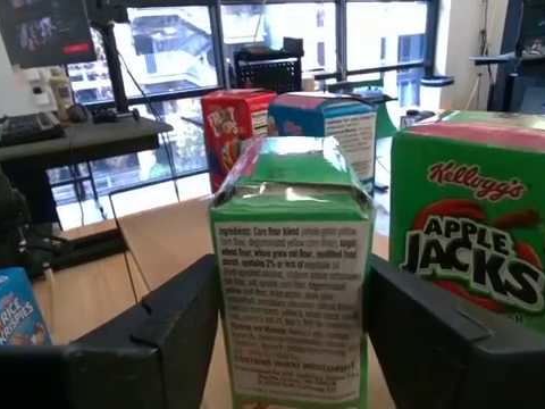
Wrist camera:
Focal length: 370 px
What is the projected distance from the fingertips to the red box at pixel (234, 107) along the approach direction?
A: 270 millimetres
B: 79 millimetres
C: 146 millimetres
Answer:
A
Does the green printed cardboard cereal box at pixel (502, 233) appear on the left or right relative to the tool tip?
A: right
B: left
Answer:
A
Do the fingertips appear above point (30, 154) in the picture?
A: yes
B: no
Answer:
B
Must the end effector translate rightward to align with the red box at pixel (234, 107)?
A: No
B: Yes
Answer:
A
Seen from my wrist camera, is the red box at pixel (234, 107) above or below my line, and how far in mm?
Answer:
up by 19 millimetres
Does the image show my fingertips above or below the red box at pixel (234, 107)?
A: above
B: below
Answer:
B
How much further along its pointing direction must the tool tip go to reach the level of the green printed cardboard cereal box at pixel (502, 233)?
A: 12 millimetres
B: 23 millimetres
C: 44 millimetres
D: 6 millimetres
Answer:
B
